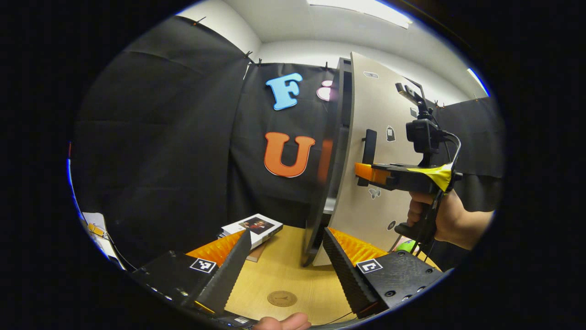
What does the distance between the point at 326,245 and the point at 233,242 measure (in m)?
0.092

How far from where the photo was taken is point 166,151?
0.481 meters

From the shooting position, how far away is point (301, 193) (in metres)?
0.864

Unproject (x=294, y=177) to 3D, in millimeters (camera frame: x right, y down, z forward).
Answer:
(14, 72, 872)

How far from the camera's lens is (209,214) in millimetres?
780

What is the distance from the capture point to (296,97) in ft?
2.944

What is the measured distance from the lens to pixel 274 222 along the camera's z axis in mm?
657

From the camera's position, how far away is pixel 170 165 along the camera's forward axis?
0.513m

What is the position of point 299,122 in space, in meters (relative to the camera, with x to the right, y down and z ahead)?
(0.044, -0.320, 0.889)

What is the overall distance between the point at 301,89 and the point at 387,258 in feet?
3.527

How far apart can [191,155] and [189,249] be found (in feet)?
2.170

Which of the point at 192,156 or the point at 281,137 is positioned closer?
the point at 192,156

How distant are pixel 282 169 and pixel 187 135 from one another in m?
0.585

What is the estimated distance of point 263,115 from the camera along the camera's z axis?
905 mm

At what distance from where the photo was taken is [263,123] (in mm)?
905

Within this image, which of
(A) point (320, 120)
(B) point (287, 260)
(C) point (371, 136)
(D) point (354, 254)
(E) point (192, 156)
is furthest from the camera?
(A) point (320, 120)

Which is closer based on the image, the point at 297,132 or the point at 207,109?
the point at 207,109

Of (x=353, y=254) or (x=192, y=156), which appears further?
(x=192, y=156)

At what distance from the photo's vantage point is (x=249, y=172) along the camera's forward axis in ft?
2.978

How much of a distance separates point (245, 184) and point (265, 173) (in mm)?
172

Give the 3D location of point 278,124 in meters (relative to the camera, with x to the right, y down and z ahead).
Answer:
(-0.087, -0.307, 0.900)

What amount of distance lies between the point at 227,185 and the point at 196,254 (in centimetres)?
92.7

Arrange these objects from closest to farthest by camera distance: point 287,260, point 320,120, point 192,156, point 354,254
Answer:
point 354,254
point 287,260
point 192,156
point 320,120
